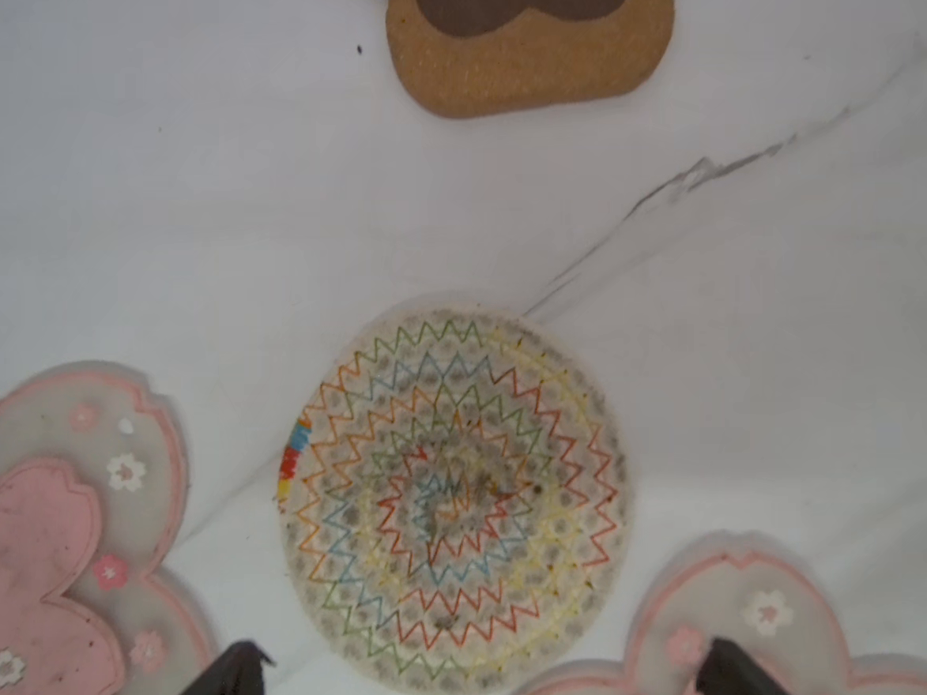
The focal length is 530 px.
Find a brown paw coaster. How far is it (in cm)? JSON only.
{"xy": [531, 12], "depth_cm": 16.6}
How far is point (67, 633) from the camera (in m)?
0.15
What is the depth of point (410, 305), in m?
0.17
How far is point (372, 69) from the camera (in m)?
0.17
